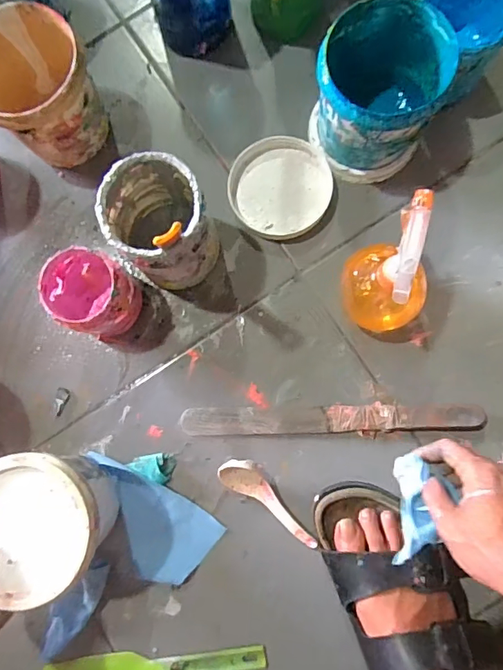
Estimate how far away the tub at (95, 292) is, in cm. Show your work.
Edge pixels: (38, 292), (142, 292)
Physical span parallel to the image plane ≈ 11.4 cm
Span in pixels = 142 − 38 = 104 px
Focal length ≈ 480 px
Distance from the camera = focal length × physical span / span in pixels = 480 × 11.4 / 104 = 52.6 cm
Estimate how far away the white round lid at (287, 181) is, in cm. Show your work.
Edge pixels: (227, 188), (334, 188)
Physical span parallel to the image plane ≈ 12.6 cm
Span in pixels = 334 − 227 = 107 px
Distance from the camera = focal length × physical span / span in pixels = 480 × 12.6 / 107 = 56.5 cm
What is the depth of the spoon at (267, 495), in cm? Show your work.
Edge pixels: (217, 470), (319, 544)
Physical span parallel to the image plane ≈ 13.6 cm
Span in pixels = √((319 − 217)² + (544 − 470)²) = 126 px
Distance from the camera = focal length × physical span / span in pixels = 480 × 13.6 / 126 = 51.8 cm
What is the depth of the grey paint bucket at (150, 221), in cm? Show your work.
Edge pixels: (160, 151), (160, 288)
Physical span parallel to the image plane ≈ 14.4 cm
Span in pixels = 288 − 151 = 137 px
Distance from the camera = focal length × physical span / span in pixels = 480 × 14.4 / 137 = 50.5 cm
